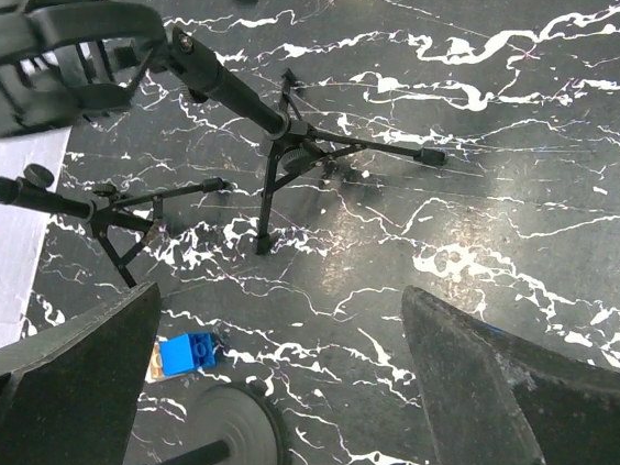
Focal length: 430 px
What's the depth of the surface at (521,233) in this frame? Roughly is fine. It's 31 centimeters away.
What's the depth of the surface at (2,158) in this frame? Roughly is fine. It's 52 centimeters away.
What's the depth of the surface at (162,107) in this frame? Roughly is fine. It's 51 centimeters away.
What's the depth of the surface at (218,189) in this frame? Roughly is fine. It's 44 centimeters away.
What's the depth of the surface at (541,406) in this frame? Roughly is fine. It's 7 centimeters away.
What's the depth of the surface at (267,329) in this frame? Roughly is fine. It's 39 centimeters away.
